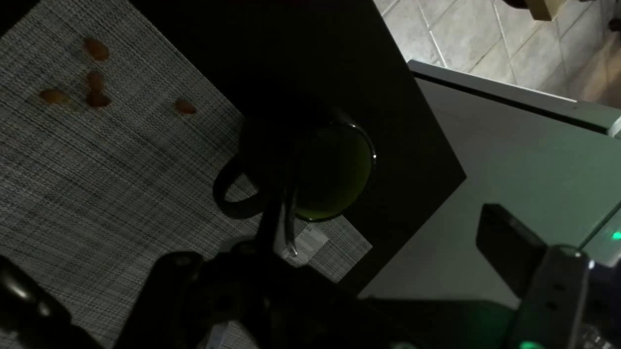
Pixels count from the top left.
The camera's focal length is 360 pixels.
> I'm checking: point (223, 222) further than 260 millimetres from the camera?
Yes
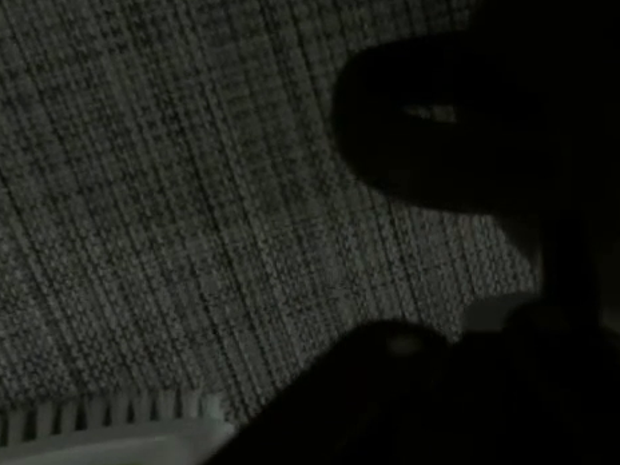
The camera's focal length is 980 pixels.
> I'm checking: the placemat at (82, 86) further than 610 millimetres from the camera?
No
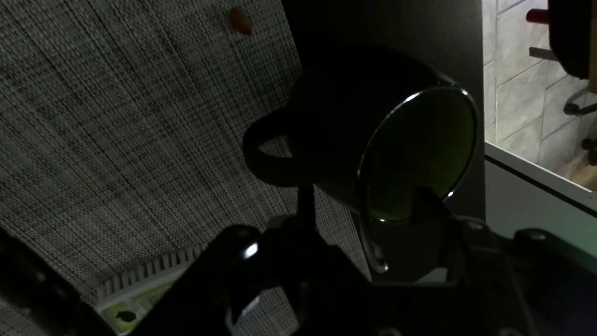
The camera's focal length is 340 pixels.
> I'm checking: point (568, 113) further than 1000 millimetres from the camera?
Yes
